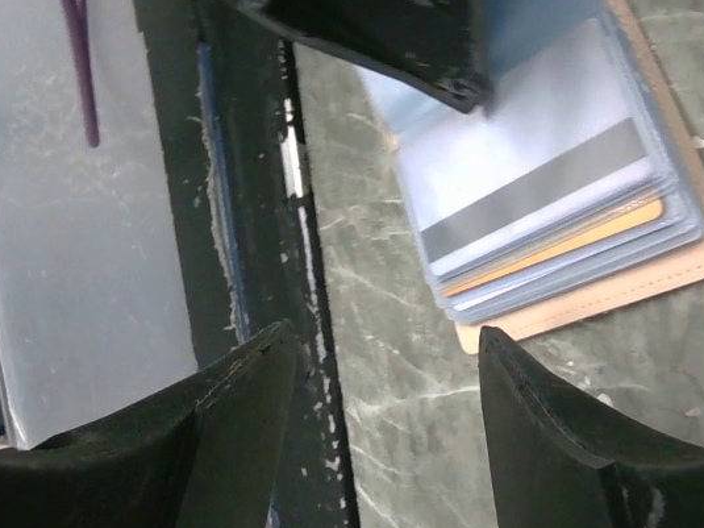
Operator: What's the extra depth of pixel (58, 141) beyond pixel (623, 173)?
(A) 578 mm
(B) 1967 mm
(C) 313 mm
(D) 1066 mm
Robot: C
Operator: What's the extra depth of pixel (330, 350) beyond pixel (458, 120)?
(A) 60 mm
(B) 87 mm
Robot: B
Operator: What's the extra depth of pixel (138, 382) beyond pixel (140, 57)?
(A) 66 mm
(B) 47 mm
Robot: A
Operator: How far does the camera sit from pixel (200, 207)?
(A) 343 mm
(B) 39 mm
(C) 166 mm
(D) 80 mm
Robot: A
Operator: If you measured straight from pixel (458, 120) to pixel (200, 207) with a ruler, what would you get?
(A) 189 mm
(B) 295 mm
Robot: A
